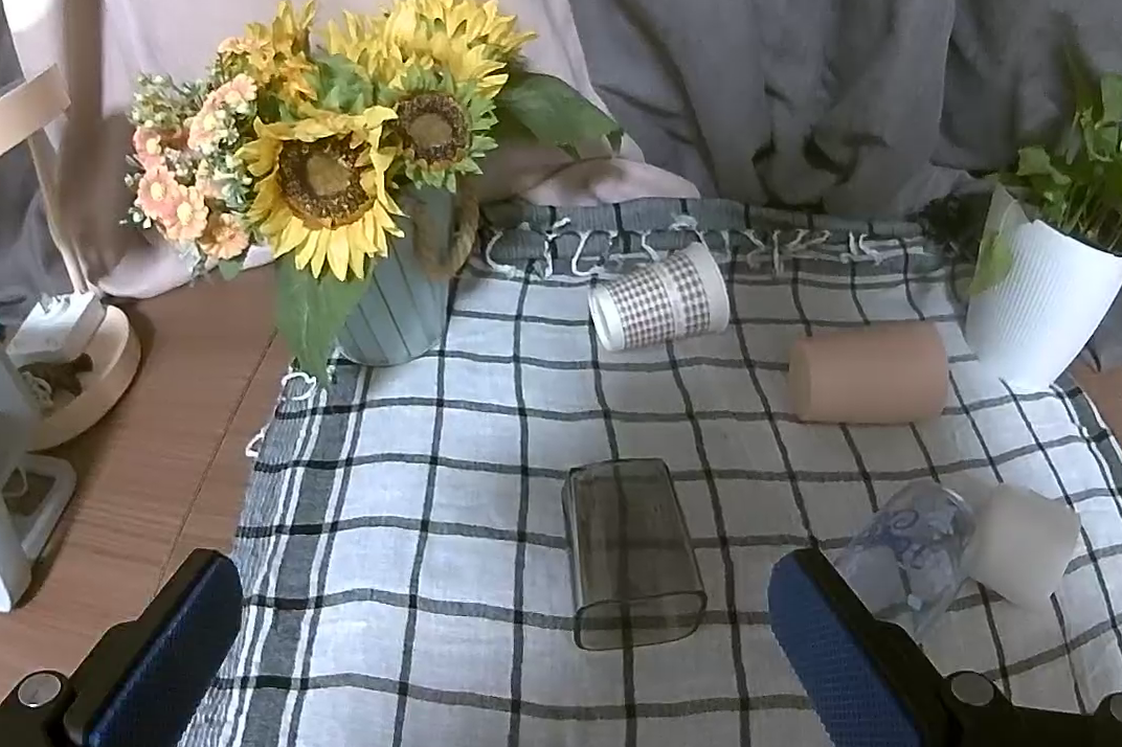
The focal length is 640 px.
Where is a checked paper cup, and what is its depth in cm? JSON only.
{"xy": [658, 296], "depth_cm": 45.9}
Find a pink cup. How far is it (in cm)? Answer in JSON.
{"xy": [869, 375], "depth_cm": 38.5}
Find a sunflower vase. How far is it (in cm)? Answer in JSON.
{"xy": [398, 298], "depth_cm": 45.5}
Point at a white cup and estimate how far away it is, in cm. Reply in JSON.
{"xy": [1025, 545], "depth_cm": 27.1}
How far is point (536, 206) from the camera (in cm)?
57.7
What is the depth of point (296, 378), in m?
0.500
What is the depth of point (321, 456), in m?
0.436
